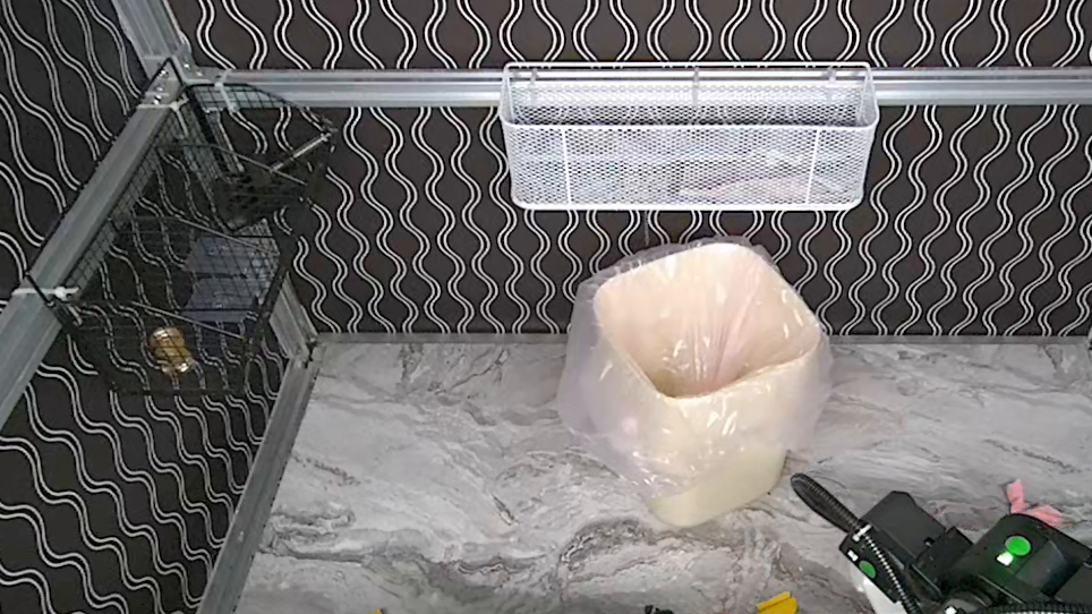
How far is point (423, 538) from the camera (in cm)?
102.2
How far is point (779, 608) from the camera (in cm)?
96.1
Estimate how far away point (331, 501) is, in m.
1.058
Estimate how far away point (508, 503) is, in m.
1.057
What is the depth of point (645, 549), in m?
1.018
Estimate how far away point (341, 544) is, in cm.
102.5
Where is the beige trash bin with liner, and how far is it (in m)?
(696, 371), 0.998 m
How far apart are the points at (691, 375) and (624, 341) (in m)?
0.089
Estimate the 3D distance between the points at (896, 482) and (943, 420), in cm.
13.1
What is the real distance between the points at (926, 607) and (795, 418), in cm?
34.8
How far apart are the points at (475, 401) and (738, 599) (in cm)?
45.6
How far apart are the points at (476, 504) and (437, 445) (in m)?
0.112
